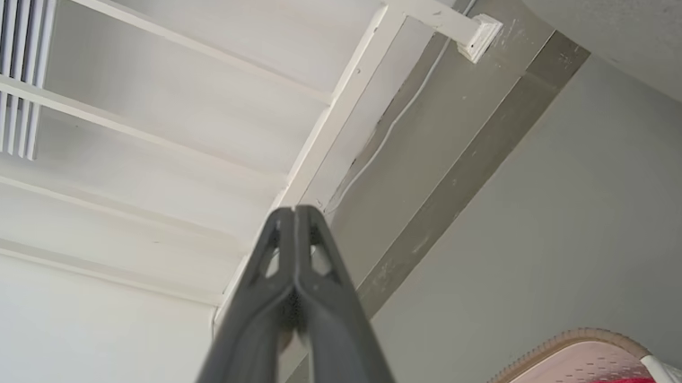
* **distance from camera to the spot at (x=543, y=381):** 0.446 metres
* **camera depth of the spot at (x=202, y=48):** 0.698 metres
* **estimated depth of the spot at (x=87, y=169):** 1.037 metres
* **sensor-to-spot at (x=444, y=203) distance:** 0.784 metres
